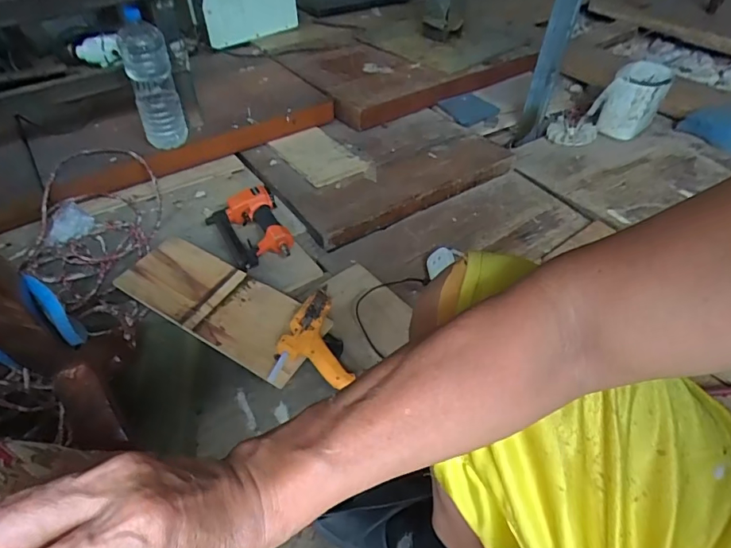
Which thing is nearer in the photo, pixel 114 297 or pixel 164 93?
pixel 114 297

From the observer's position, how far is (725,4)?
2.04 m

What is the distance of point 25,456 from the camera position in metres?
0.31

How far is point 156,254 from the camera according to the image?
97.8cm

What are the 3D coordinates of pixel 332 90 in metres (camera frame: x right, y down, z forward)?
(-0.108, -0.581, 1.516)

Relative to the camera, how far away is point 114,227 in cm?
110.7

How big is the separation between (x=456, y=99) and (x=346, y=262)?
0.84 m

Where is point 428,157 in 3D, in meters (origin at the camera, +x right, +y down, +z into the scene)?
(0.169, -0.319, 1.322)

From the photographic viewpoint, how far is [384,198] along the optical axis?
3.831 feet

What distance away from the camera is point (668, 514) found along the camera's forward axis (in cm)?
31.6

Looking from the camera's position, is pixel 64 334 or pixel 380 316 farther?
pixel 380 316

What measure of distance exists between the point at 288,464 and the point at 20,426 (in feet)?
2.29

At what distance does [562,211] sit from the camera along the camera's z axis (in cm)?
120.8

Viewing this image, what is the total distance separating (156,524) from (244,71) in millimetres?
1712

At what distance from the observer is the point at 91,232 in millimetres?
1082

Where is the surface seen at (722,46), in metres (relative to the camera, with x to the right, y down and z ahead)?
(1.385, -0.885, 1.973)

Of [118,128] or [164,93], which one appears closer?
[164,93]

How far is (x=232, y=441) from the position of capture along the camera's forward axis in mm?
752

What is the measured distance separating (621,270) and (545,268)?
0.04m

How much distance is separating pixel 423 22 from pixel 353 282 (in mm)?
1314

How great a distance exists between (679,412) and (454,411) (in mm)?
191

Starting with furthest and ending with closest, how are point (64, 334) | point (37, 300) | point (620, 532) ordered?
point (64, 334)
point (37, 300)
point (620, 532)

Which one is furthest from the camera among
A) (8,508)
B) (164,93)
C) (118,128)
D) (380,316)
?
(118,128)
